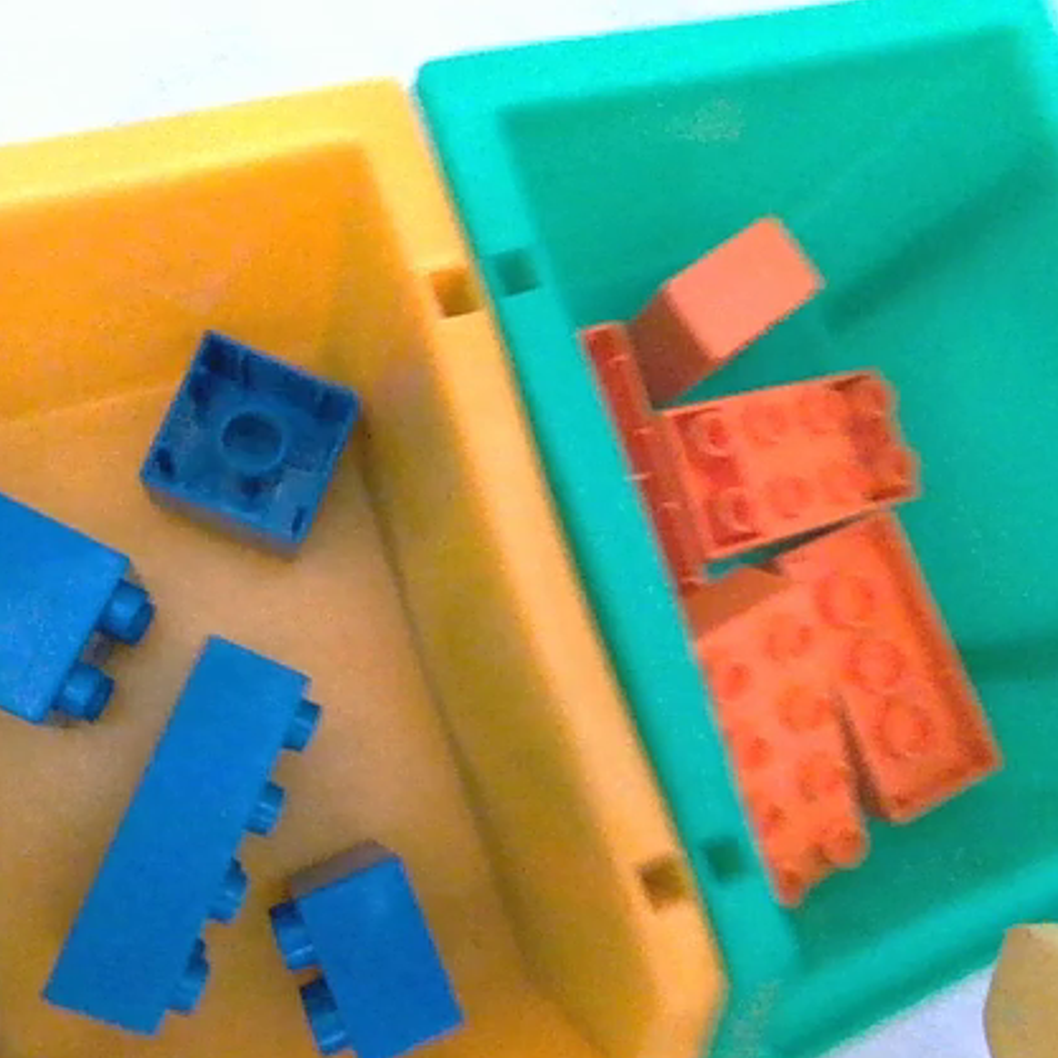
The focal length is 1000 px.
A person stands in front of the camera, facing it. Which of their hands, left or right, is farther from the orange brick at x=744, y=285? Right.
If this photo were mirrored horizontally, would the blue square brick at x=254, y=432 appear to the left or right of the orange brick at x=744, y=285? Right.
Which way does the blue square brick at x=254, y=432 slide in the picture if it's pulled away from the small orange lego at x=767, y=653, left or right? Left.
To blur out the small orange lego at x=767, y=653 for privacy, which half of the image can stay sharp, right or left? Left.
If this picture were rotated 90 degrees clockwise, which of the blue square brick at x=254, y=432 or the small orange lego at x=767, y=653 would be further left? The small orange lego.
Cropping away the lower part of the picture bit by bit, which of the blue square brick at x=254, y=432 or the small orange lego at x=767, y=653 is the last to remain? The blue square brick.
